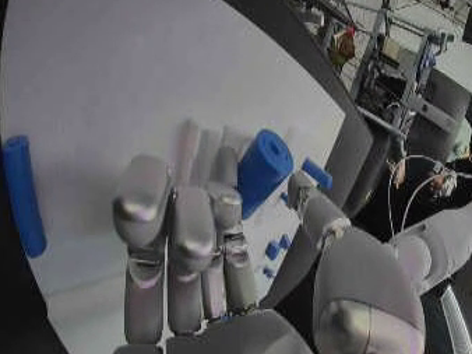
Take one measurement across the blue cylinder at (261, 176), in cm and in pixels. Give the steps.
Actual size ≈ 3.2 cm
Opposite edges: (242, 158), (275, 189)
Apparent size = √((275 - 242)² + (189 - 158)²) = 45 px
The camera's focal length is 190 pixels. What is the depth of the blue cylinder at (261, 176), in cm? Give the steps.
Depth = focal length · actual size / apparent size = 190 · 3.2 / 45 = 13.5 cm
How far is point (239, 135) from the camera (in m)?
0.151
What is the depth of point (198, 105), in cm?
11.4
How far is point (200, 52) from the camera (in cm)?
9.7
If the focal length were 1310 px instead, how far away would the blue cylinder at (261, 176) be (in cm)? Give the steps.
Depth = focal length · actual size / apparent size = 1310 · 3.2 / 45 = 93.2 cm
